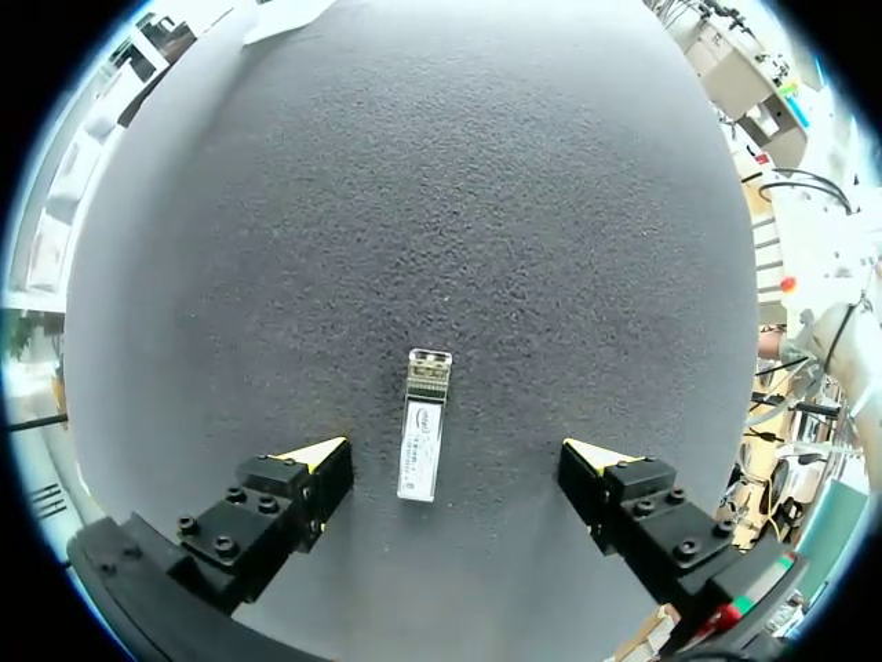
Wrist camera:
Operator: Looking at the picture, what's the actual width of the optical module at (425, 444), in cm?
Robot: 1.3 centimeters.
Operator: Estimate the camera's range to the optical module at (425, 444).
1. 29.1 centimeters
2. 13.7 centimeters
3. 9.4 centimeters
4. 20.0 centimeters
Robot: 3
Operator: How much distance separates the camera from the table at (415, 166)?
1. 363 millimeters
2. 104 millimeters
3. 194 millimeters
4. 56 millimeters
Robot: 2
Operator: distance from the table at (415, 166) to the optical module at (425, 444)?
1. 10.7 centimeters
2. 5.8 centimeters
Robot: 1
